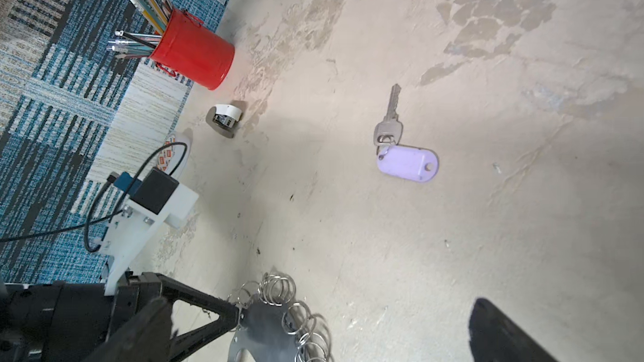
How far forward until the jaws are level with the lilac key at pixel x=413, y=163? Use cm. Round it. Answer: That'd be 13 cm.
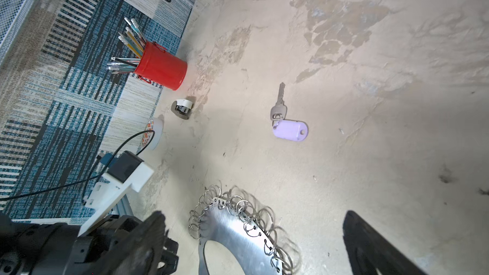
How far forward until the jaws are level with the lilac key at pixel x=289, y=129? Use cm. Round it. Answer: That'd be 14 cm.
